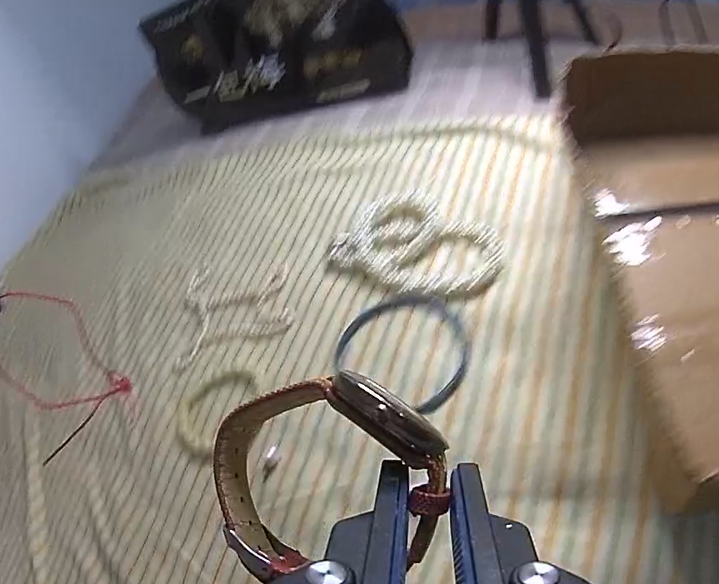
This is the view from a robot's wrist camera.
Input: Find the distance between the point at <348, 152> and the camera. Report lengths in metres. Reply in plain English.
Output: The depth is 0.395 metres.
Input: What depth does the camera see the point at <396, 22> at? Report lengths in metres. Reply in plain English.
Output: Maybe 0.413 metres.
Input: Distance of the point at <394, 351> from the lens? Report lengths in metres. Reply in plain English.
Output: Approximately 0.268 metres.
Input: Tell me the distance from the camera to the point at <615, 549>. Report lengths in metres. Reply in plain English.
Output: That's 0.171 metres.
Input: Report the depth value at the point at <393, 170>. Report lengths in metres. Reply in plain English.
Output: 0.361 metres or so.
